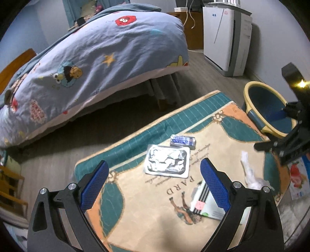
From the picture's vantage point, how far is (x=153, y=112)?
65.4cm

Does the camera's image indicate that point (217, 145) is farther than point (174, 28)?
No

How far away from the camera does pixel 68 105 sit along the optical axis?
0.42 metres

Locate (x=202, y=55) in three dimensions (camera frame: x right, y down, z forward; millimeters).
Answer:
(501, -778, 1034)

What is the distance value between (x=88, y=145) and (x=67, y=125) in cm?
33.8

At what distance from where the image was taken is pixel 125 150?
0.907 ft

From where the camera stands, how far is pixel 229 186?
66 millimetres

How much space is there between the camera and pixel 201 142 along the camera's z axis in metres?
0.27

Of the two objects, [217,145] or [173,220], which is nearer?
[173,220]

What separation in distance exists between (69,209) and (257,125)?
0.40 m

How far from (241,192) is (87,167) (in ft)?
1.06

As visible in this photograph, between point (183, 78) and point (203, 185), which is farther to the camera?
point (183, 78)

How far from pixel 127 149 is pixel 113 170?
61mm

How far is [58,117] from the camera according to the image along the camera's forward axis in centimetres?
45.0

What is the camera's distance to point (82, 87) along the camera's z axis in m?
0.39

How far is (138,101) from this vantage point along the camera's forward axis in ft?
2.38

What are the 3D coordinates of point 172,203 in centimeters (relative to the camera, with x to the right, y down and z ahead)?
(3.5, 15.1, 20.5)
